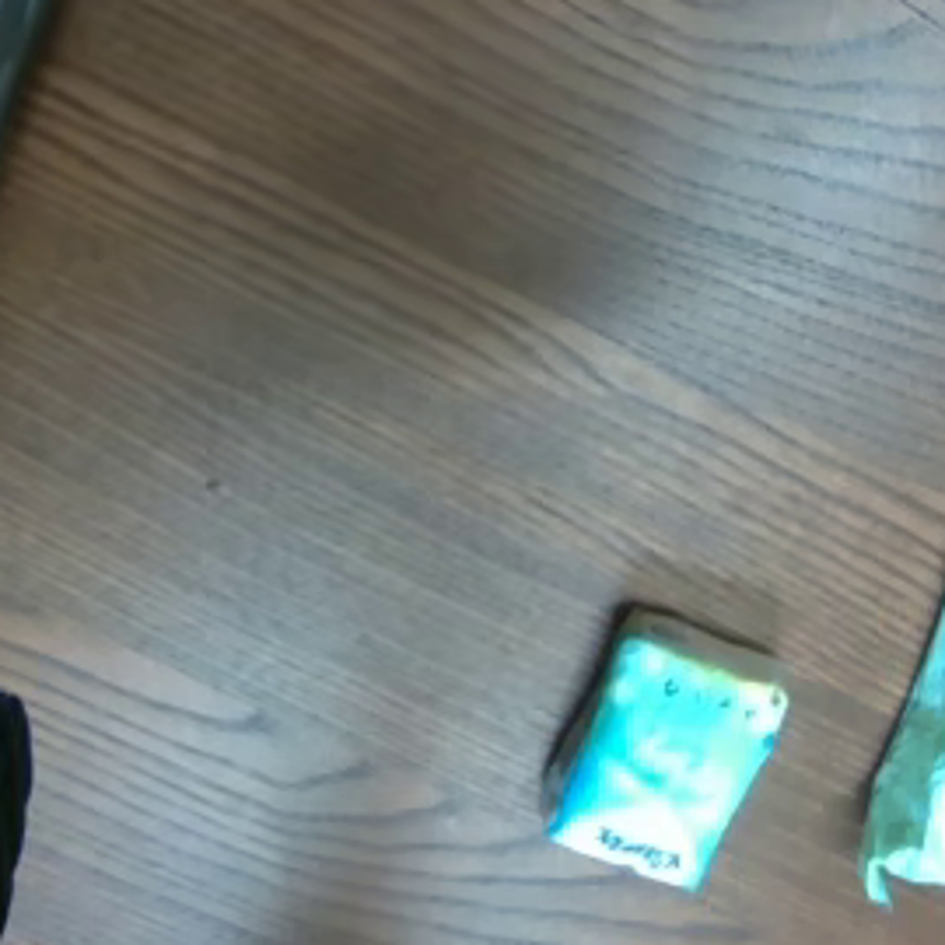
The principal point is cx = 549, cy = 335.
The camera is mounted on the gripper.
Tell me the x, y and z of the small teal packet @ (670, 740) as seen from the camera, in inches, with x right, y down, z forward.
1.4, 4.7, 13.3
